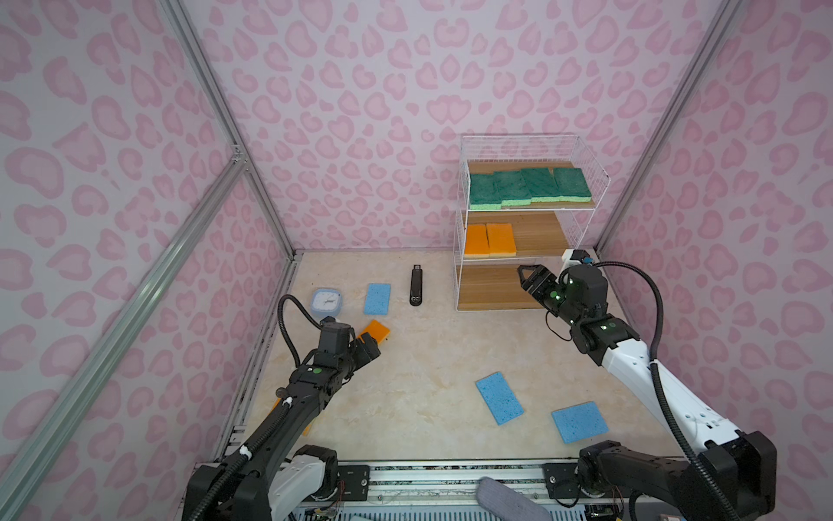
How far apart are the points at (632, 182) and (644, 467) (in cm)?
84.4
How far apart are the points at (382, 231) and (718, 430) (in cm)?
102.2
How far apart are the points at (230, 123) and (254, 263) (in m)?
0.410
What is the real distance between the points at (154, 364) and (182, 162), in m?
0.454
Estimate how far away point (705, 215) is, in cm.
81.1
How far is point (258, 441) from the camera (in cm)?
46.3
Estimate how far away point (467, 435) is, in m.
0.822
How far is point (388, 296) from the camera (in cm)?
108.7
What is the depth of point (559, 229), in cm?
93.4
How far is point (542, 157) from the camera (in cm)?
96.5
